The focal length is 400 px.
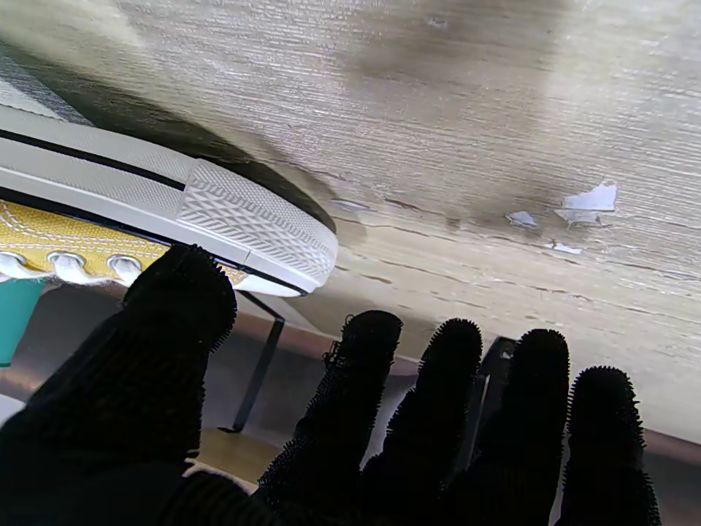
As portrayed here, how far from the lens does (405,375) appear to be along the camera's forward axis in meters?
0.522

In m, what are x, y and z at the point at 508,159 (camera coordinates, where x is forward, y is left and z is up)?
(0.112, -0.045, 0.029)

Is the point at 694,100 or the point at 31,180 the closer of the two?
the point at 694,100

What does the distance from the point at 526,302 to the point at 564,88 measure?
143 mm

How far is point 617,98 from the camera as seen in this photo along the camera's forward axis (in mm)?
82

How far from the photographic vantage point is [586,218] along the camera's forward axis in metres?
0.123

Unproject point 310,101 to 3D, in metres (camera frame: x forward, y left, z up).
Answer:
(0.119, 0.011, 0.047)

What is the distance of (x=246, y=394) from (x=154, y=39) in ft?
1.508

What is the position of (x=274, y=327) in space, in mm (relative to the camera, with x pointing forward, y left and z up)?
(539, 100, -87)

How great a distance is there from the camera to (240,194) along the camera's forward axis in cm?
14.9

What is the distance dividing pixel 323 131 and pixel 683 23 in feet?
0.302

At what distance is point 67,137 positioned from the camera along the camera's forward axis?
136 mm

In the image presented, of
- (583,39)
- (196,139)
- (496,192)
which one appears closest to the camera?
(583,39)

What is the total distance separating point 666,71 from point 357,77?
6.7cm

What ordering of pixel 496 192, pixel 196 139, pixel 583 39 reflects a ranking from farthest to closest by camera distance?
pixel 196 139 → pixel 496 192 → pixel 583 39

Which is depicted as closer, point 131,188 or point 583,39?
point 583,39

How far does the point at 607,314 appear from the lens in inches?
7.24

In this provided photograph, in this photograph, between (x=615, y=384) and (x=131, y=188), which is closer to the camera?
(x=615, y=384)

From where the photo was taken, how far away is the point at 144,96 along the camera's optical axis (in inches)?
5.87

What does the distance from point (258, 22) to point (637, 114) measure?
0.089 metres

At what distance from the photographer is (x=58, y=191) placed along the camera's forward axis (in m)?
0.133

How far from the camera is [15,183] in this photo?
13.1 centimetres

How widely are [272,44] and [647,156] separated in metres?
0.097
